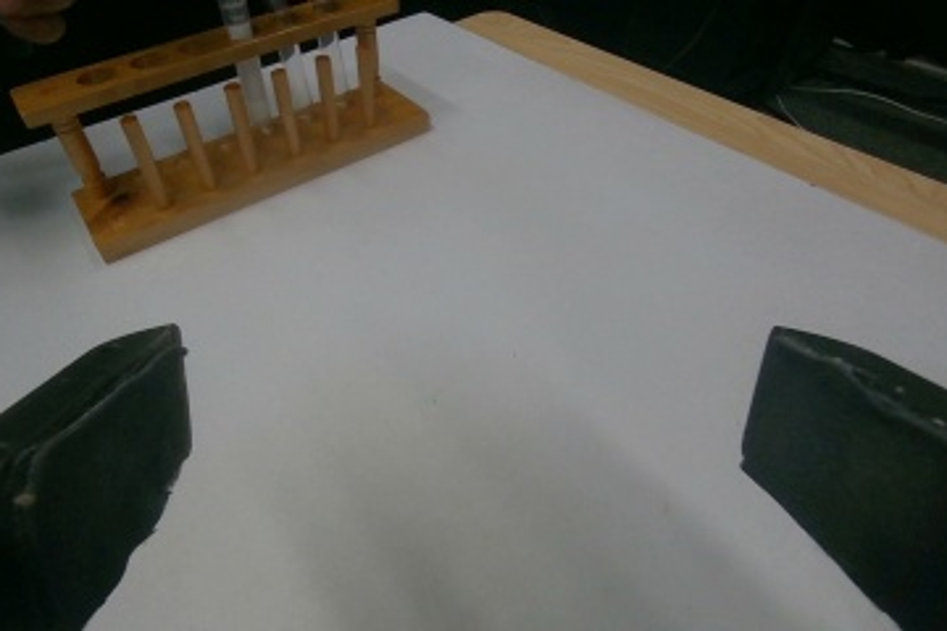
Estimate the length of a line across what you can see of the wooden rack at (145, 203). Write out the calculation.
Physical size ~ 20.4 cm
Edges: (76, 171), (381, 79)
Size in the image = sqrt((381 - 76)**2 + (171 - 79)**2) = 319 px
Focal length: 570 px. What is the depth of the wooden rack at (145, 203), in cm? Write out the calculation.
Distance from the camera = focal length * physical size / size in the image = 570 * 20.4 / 319 = 36.5 cm
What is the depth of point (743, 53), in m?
1.405
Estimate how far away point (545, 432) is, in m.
0.250
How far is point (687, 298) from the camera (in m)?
0.299
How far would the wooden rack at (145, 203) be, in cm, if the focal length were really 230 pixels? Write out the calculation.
Distance from the camera = focal length * physical size / size in the image = 230 * 20.4 / 319 = 14.7 cm
